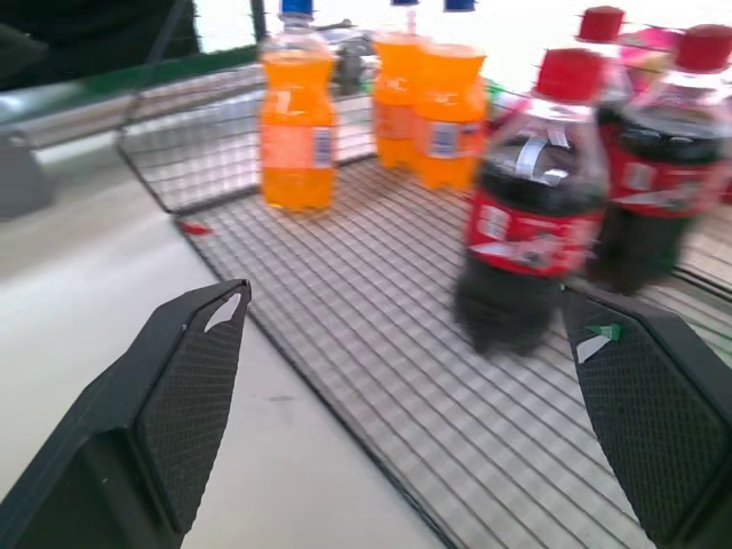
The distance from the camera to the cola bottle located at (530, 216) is 20.6 centimeters.
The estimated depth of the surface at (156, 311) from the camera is 7.4 centimeters.
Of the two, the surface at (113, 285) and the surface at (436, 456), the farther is the surface at (113, 285).
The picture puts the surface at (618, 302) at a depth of 8.0 centimeters.
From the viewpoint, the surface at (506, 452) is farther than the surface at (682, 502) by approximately 14.7 centimeters.
